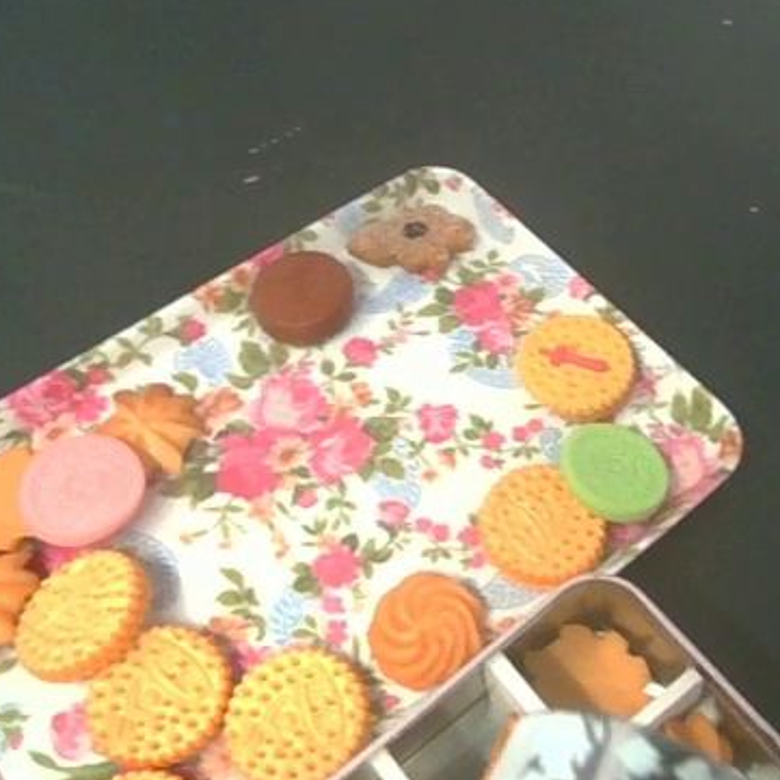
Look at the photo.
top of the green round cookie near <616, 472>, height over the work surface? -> about 2.0 cm
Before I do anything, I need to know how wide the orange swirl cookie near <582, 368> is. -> about 4.8 cm
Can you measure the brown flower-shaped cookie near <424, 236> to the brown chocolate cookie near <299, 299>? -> about 6.7 cm
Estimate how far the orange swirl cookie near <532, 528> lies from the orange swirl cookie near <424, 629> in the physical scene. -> about 5.5 cm
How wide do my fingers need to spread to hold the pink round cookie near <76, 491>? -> about 4.5 cm
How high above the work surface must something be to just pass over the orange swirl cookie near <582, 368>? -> about 1.8 cm
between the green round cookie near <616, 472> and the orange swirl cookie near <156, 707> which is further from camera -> the green round cookie
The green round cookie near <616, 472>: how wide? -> about 4.5 cm
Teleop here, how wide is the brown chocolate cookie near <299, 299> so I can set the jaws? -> about 4.3 cm
